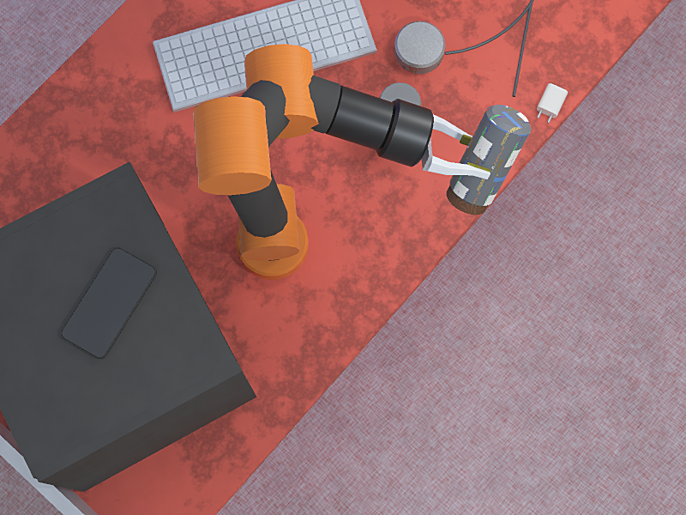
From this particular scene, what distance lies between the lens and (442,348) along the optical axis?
2.71 meters

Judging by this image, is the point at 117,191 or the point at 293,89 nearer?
the point at 293,89

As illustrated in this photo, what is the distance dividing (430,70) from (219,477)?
757 millimetres

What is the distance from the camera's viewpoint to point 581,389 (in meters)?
2.69

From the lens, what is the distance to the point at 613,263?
2.75m

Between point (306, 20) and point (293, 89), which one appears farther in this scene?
point (306, 20)

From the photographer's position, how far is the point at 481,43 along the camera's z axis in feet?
6.63

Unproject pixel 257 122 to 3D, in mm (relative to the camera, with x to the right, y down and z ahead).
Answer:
(-103, -163, 1435)

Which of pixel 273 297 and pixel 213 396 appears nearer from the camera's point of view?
pixel 213 396

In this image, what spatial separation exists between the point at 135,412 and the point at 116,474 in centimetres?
30.4

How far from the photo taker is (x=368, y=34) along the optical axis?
6.611ft

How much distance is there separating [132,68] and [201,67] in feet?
0.39

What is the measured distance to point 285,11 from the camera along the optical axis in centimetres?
202.2

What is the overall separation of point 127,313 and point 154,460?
0.34 m

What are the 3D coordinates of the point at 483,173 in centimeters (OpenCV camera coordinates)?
(18.5, -11.0, 156.8)

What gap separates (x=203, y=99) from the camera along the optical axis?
1987mm

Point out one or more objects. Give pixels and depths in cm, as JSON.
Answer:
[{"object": "keyboard", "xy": [227, 43], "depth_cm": 201.1}, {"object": "plug", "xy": [551, 101], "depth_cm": 198.0}]

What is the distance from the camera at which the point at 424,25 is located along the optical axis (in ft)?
6.55
